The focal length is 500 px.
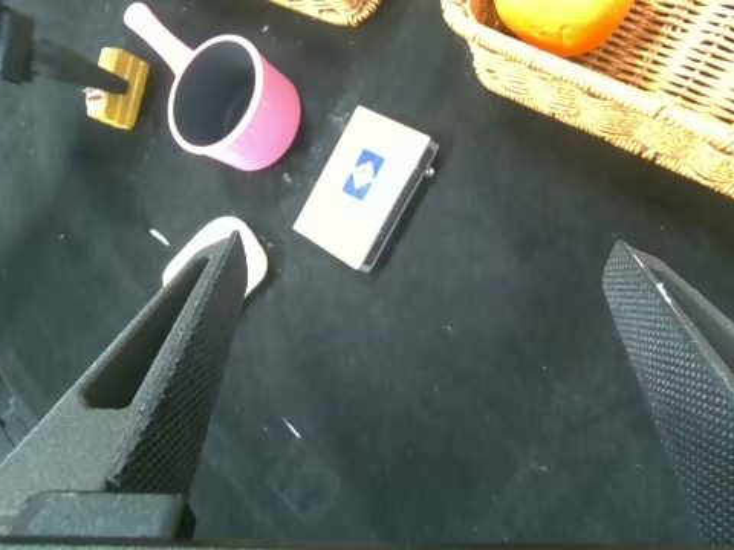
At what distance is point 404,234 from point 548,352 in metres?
0.119

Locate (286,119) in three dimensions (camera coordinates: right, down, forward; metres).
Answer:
(-0.059, -0.114, 0.370)

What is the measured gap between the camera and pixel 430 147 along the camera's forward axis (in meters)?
0.323

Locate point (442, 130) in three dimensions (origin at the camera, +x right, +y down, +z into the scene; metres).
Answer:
(0.051, -0.097, 0.333)

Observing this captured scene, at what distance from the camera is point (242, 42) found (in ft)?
1.145

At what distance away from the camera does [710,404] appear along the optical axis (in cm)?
7.8

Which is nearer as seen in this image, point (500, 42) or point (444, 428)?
point (500, 42)

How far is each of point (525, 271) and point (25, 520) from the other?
27.2cm

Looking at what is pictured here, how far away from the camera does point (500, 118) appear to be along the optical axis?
0.316 metres

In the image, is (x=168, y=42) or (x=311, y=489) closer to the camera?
(x=311, y=489)

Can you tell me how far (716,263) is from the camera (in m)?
0.249

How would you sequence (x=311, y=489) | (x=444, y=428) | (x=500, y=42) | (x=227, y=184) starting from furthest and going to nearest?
1. (x=227, y=184)
2. (x=311, y=489)
3. (x=444, y=428)
4. (x=500, y=42)

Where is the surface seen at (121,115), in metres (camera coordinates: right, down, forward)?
(-0.224, -0.146, 0.464)

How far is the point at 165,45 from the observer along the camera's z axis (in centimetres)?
39.3

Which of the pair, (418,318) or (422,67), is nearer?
(418,318)

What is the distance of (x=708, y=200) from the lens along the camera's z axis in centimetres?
25.5

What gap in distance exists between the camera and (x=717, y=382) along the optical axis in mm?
76

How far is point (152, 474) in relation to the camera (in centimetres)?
7.7

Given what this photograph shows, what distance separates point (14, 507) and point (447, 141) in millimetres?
308

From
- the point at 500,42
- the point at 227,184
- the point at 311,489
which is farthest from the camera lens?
the point at 227,184

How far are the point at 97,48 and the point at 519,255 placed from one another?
48.2cm

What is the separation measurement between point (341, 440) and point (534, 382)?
0.442ft

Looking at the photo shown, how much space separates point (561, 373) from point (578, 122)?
145 mm
